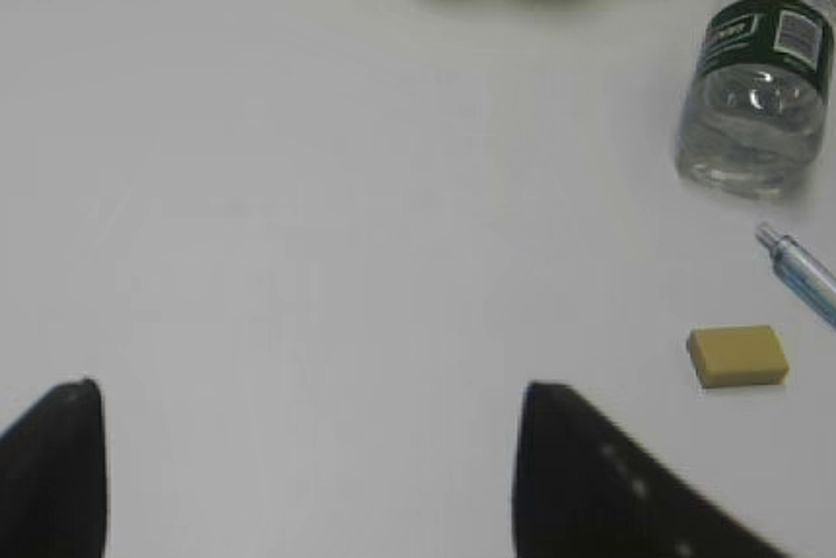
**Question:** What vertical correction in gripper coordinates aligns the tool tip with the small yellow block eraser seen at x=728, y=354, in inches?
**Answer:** 4.7 down

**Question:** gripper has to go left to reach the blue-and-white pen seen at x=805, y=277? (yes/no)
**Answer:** No

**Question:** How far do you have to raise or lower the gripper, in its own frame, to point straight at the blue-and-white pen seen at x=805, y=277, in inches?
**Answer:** 4.1 down

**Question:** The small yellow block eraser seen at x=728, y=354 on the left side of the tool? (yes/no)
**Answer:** No

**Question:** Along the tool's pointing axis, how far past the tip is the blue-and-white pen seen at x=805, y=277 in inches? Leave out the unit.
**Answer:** 10.8

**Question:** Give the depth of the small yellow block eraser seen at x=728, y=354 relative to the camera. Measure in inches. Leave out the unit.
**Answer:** 15.0

